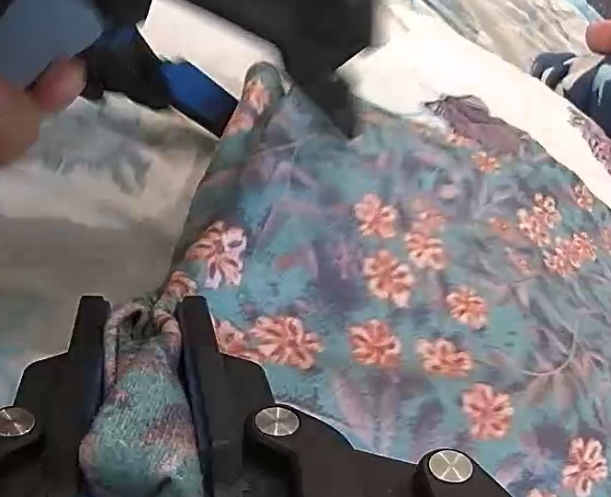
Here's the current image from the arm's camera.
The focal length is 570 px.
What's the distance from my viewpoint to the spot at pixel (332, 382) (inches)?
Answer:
5.8 inches.
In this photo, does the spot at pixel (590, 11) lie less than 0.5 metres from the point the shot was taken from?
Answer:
Nope
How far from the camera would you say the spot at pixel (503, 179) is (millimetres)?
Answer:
Depth: 291 millimetres.
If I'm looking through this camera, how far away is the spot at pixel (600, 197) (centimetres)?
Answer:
I'd estimate 35.8 centimetres.
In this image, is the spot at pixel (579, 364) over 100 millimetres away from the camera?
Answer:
Yep
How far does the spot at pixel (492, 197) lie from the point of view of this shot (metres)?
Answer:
Roughly 0.272 metres from the viewpoint.
